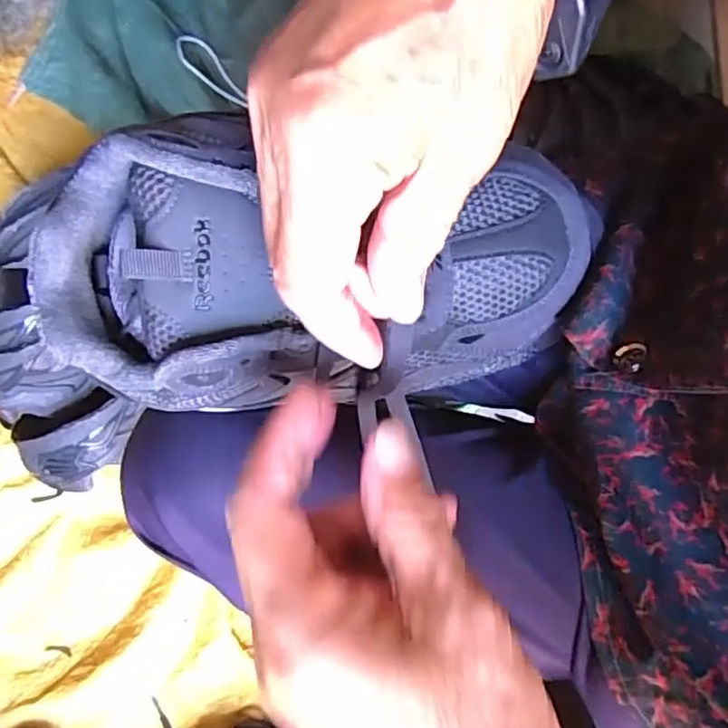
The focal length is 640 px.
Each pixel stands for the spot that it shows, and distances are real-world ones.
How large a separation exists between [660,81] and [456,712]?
0.824 m

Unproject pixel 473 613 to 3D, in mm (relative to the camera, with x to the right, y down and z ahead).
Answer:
(29, 67, 172)

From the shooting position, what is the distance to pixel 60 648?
0.687 m

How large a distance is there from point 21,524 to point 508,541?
59.2 centimetres

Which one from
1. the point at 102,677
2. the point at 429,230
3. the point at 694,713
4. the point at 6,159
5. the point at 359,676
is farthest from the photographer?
the point at 6,159

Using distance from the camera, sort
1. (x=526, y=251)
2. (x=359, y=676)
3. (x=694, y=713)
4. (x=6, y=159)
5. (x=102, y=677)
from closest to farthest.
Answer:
(x=359, y=676), (x=526, y=251), (x=694, y=713), (x=102, y=677), (x=6, y=159)

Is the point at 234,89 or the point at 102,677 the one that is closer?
the point at 102,677

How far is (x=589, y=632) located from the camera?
313 millimetres

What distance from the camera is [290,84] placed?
156 mm

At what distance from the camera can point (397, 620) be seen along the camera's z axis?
0.171 m

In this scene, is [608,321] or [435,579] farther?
[608,321]

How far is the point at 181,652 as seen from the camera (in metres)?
0.686

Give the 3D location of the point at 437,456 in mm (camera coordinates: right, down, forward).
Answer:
(38, 48, 331)

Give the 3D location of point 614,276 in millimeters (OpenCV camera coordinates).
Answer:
(114, -40, 291)

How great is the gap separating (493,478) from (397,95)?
8.80 inches

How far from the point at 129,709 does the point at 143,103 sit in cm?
70.0

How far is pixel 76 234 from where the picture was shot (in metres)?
0.261

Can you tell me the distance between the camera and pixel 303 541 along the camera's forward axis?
180 millimetres

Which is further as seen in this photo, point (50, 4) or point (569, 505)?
point (50, 4)

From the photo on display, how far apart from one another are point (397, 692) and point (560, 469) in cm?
20.7

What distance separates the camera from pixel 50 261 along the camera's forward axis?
25.7cm

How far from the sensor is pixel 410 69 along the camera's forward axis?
6.11 inches

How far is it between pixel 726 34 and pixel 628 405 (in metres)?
1.013
